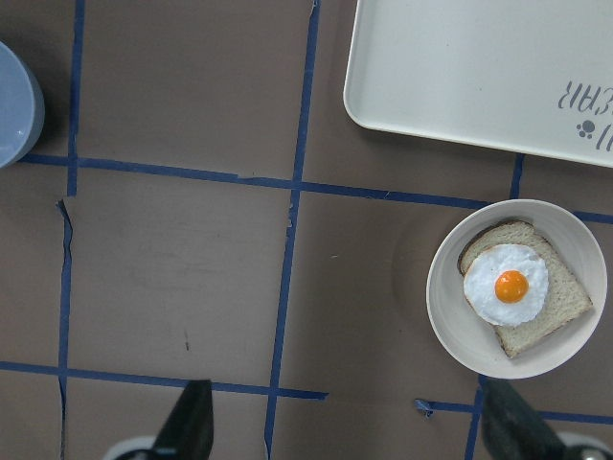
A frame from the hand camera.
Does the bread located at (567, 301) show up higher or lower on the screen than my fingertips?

Higher

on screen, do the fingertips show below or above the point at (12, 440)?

Above

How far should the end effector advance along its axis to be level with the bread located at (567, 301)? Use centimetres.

~32.2cm

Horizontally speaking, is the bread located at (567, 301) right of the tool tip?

Yes

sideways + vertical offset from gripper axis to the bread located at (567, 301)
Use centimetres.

Right: 27.2cm, down: 5.4cm

